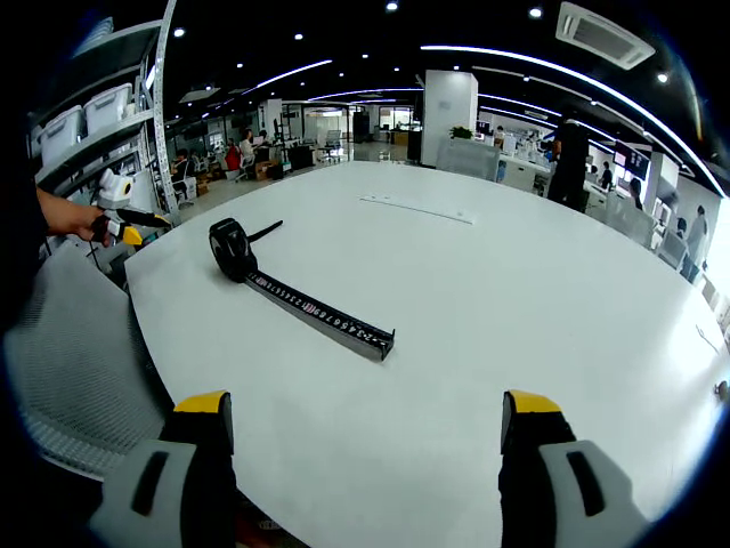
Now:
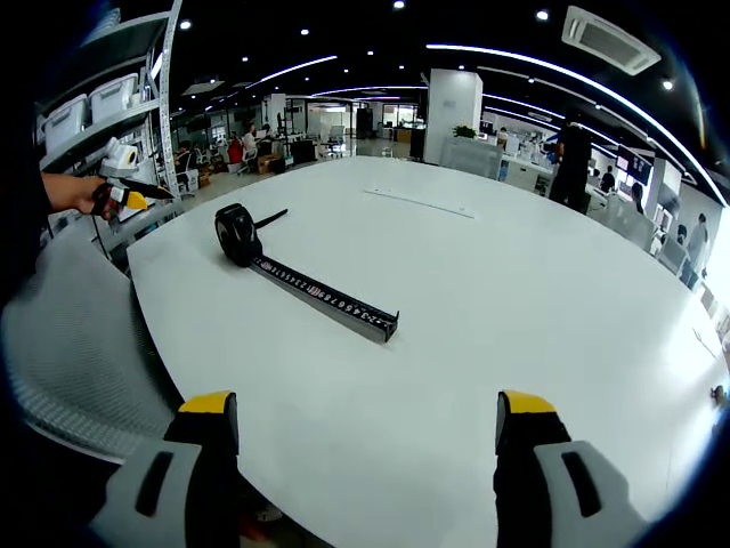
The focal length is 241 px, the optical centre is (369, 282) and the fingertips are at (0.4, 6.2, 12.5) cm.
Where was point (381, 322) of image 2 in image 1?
[377, 341]
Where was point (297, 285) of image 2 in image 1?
[292, 302]
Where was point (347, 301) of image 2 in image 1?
[342, 319]
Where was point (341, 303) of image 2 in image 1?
[337, 320]
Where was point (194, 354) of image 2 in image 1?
[192, 371]
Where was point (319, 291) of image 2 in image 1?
[315, 308]
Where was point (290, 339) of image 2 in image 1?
[286, 358]
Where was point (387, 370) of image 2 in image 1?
[383, 387]
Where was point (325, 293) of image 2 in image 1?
[320, 311]
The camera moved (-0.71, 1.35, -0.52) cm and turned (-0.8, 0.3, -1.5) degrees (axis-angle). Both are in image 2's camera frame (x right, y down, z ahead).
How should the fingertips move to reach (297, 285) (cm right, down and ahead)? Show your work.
In image 1: (292, 302)
Lens distortion: small
Corrected for the turn = (292, 302) rotated by (0.8, -0.3, 1.5) degrees = (290, 297)
Shift in y = 297 - 285 = 12 px
Pixels from centre = 297 - 282 = 15 px
Depth = (focal length · move down - pixels from centre · move ahead) / shift = (241 · 1.35 - 15 · (-0.52)) / 12 = (325.35 - (-7.8)) / 12 = 333.15 / 12 = 27.8 cm
Right of the camera ≈ -8.6 cm
Down from the camera ≈ 0.5 cm
From the fingertips = (right, down, depth) - fingertips = (-8.6, 0.5, 27.8) - (0.4, 6.2, 12.5) = (-9.0, -5.7, 15.3) cm
If I closed now, would that point be between the fingertips? no
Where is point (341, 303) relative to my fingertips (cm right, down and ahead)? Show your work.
In image 1: (337, 320)
Lens distortion: small
Corrected for the turn = (337, 320) rotated by (0.8, -0.3, 1.5) degrees = (335, 316)
Shift in y = 316 - 303 = 13 px
Pixels from centre = 316 - 282 = 34 px
Depth = (focal length · move down - pixels from centre · move ahead) / shift = (241 · 1.35 - 34 · (-0.52)) / 13 = (325.35 - (-17.68)) / 13 = 343.03 / 13 = 26.4 cm
Right of the camera = (x - centre x) · depth / focal length = (341 - 369) · 26.4 / 241 = -3.1 cm
Down from the camera = (y - centre y) · depth / focal length = (303 - 282) · 26.4 / 241 = 2.3 cm
From the fingertips = (right, down, depth) - fingertips = (-3.1, 2.3, 26.4) - (0.4, 6.2, 12.5) = (-3.5, -3.9, 13.9) cm
If I closed now, would that point be between the fingertips? no
